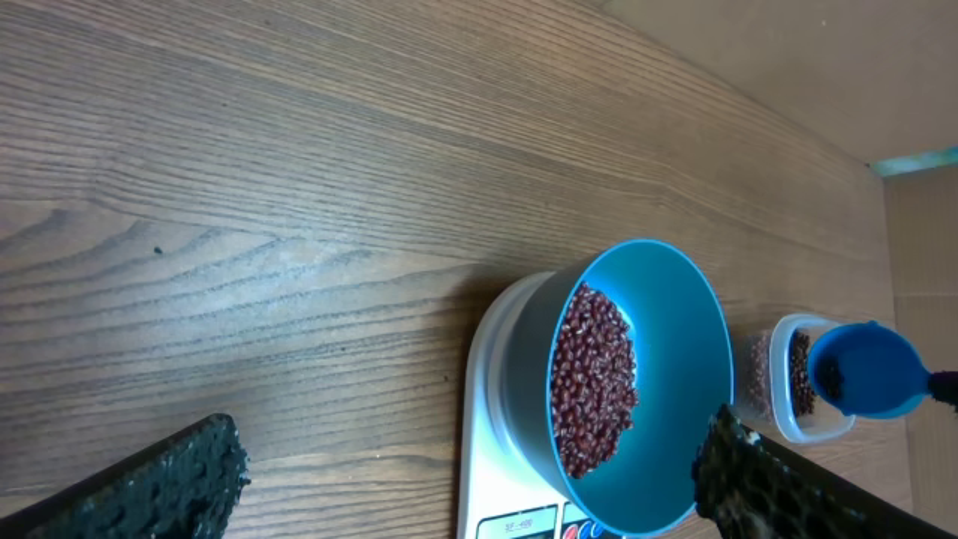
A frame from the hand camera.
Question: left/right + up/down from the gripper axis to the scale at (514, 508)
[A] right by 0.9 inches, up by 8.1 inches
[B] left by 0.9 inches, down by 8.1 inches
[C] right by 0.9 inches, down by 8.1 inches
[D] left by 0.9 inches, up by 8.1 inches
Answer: C

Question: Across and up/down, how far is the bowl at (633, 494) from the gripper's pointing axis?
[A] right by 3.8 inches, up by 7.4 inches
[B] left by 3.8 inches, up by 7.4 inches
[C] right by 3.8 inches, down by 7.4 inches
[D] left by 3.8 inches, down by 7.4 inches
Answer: C

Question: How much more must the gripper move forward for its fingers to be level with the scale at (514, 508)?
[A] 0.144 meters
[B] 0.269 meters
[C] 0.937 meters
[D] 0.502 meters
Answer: A

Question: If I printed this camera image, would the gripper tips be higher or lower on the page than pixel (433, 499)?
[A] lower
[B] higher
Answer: B

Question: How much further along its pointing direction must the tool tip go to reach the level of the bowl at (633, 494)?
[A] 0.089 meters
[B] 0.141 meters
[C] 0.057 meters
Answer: B

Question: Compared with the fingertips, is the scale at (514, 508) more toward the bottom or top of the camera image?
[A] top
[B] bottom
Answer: B

